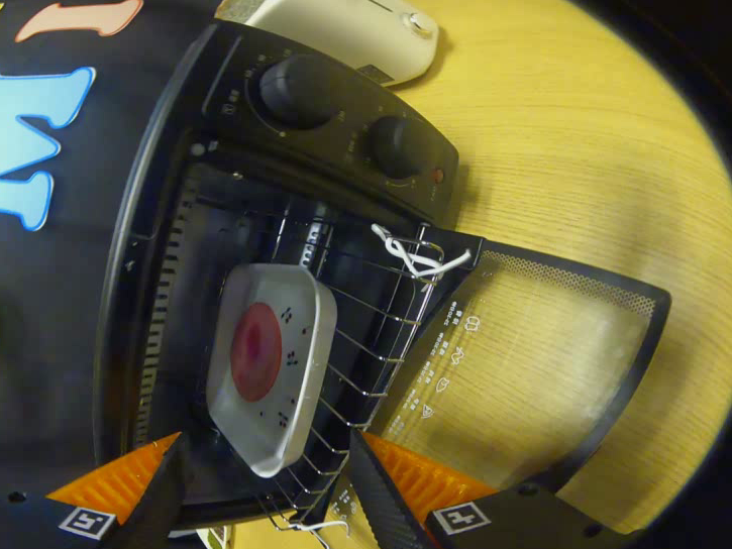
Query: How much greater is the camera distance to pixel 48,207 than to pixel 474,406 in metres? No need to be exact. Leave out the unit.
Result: 0.17
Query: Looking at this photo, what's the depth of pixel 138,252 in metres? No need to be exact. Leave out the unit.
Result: 0.10
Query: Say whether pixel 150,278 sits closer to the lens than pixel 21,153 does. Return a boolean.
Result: true
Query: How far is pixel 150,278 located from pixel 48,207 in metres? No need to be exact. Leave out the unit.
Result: 0.50
